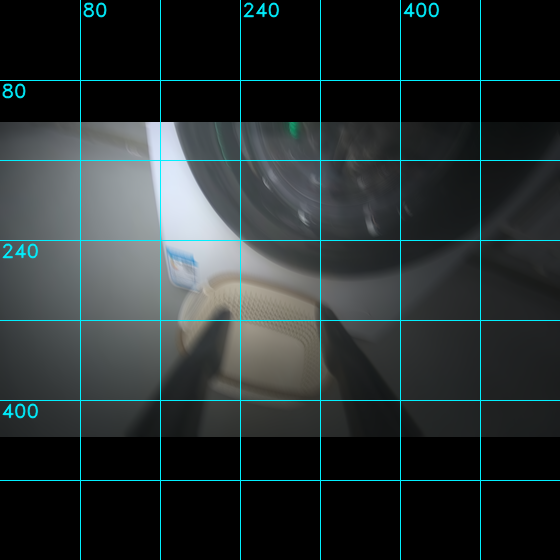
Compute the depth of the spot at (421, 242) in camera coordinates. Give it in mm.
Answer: 330mm
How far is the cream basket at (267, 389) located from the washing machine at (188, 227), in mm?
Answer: 321mm
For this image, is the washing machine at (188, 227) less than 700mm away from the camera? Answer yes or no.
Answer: Yes
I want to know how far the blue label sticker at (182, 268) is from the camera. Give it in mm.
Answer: 492mm
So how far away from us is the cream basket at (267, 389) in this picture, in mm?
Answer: 310mm
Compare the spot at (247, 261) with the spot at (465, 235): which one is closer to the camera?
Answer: The spot at (465, 235)
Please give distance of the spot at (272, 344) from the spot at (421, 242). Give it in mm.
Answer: 370mm
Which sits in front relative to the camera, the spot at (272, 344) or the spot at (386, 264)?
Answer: The spot at (386, 264)
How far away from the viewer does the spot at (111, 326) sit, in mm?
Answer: 440mm
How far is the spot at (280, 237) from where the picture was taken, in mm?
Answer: 374mm
